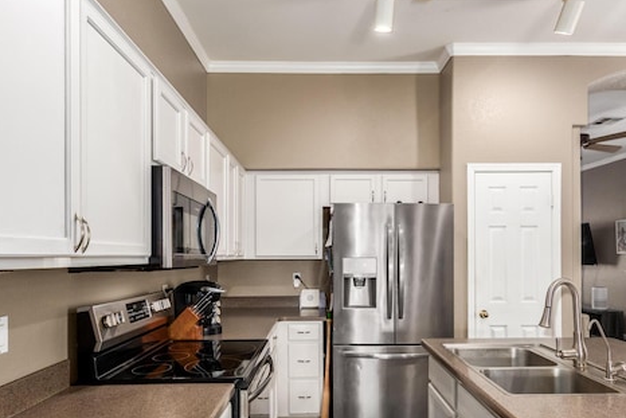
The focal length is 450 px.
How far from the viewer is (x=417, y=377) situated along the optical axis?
320 centimetres

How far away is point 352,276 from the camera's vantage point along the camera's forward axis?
3311mm

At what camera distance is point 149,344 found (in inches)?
88.5

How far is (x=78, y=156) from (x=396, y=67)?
3.15 meters

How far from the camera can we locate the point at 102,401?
1525mm

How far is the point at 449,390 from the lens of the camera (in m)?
1.92

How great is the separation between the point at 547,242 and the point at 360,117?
180 centimetres

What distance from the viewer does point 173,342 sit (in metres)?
2.48

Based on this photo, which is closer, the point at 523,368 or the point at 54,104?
the point at 54,104

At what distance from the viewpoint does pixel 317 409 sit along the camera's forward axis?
3.38m

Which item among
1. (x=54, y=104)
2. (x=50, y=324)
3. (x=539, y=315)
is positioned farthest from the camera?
(x=539, y=315)

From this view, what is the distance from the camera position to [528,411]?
4.07ft

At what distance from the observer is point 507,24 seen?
3.16 m

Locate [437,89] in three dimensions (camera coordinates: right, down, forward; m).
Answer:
(1.06, -1.01, 3.86)

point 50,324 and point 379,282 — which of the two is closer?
point 50,324

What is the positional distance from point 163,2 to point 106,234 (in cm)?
198

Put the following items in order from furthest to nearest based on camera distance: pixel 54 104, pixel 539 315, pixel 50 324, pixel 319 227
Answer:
pixel 319 227, pixel 539 315, pixel 50 324, pixel 54 104

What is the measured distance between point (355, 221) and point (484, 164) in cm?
108

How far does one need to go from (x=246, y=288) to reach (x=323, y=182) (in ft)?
3.78

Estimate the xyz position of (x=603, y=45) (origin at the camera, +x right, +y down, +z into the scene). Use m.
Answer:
(2.21, -1.24, 3.40)

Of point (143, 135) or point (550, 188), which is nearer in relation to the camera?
point (143, 135)

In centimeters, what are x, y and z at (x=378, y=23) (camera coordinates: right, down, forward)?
(39, -109, 272)

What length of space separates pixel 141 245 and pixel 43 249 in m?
0.57
